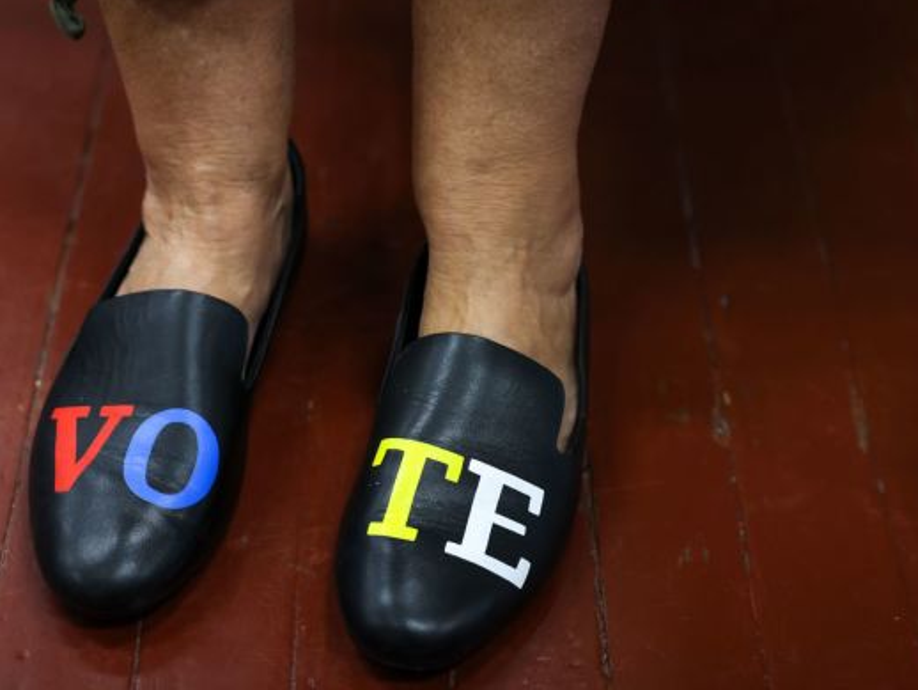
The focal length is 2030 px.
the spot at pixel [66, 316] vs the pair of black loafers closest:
the pair of black loafers
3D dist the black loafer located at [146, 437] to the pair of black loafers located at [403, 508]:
11.8 cm
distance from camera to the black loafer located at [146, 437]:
88.9 cm
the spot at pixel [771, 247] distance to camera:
104.8 cm
